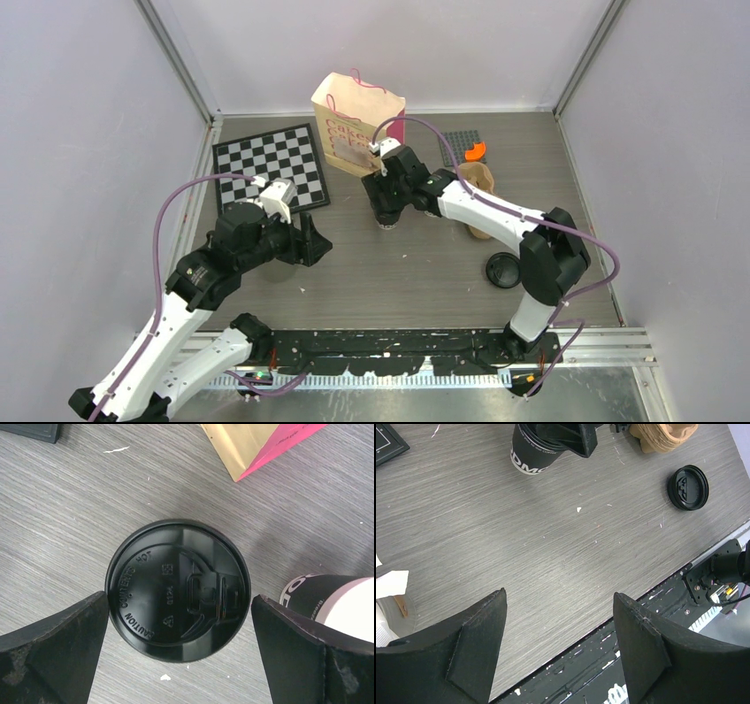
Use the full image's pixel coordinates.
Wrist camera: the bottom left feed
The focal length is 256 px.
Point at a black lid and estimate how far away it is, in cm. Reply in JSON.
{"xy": [178, 591], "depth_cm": 14.5}
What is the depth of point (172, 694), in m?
0.28
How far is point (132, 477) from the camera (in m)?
0.25
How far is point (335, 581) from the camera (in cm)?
18.7
